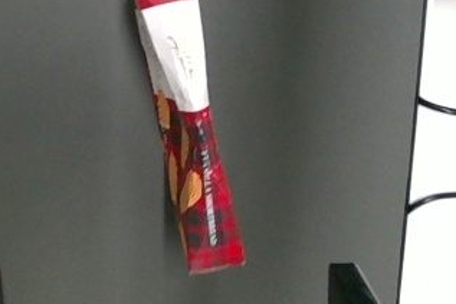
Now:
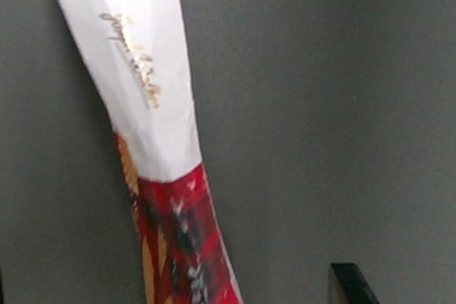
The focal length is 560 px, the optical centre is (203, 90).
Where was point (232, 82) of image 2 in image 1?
[222, 70]
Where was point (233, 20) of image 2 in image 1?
[224, 34]
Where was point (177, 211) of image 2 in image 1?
[198, 125]
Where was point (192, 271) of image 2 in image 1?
[203, 152]
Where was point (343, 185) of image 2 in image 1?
[284, 132]
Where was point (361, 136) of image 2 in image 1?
[296, 103]
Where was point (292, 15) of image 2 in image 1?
[258, 32]
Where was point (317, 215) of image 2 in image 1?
[269, 149]
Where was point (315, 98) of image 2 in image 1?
[270, 81]
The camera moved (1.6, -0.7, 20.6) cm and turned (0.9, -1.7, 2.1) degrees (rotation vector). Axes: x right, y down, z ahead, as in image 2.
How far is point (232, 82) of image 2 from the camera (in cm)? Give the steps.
In image 1: (222, 70)
Lens distortion: small
Without the rotation = (222, 70) rotated by (-0.9, 1.7, -2.1) degrees = (238, 78)
Disparity in x = 238 - 232 = 6 px, too small to triangulate
Depth by eye ≈ 27.7 cm
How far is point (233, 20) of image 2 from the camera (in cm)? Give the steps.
In image 1: (224, 34)
Lens distortion: small
Without the rotation = (224, 34) rotated by (-0.9, 1.7, -2.1) degrees = (239, 42)
Disparity in y = 42 - 20 = 22 px
Pixels from centre = 42 - 90 = -48 px
Depth = (focal length * move down - pixels from centre * move ahead) / disparity = (560 * (-0.7) - (-48) * 20.6) / 22 = (-392 - (-988.8)) / 22 = 596.8 / 22 = 27.1 cm
